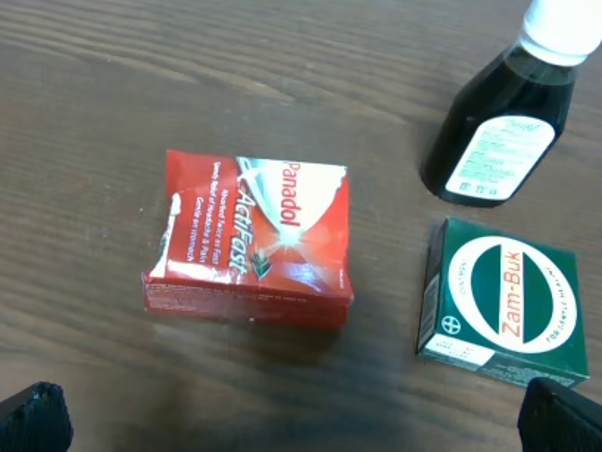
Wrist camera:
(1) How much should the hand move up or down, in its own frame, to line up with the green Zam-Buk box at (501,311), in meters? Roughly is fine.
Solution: You'd move 0.04 m down.
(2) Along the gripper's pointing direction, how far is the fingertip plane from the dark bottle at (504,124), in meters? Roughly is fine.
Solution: Roughly 0.14 m ahead of the tips.
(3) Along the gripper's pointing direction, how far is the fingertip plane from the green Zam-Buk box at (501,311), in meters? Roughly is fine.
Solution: Roughly 0.09 m ahead of the tips.
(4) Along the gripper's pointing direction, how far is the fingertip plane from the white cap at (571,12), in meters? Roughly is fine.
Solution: Roughly 0.13 m ahead of the tips.
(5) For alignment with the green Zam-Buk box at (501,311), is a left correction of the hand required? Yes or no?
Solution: no
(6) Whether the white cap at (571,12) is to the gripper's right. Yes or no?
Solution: yes
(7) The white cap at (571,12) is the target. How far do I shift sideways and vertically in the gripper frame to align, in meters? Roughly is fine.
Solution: The gripper should go 0.11 m right and 0.07 m up.
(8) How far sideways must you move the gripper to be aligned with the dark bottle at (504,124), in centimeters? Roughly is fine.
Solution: Estimate: 10 cm right.
